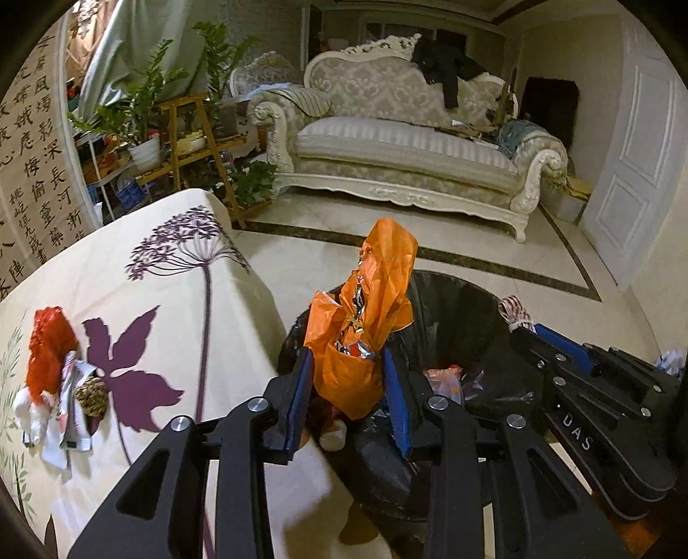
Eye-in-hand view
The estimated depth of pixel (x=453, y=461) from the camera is 5 centimetres.
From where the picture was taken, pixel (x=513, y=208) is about 127 centimetres away.
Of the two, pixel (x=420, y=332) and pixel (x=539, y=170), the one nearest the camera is pixel (x=420, y=332).
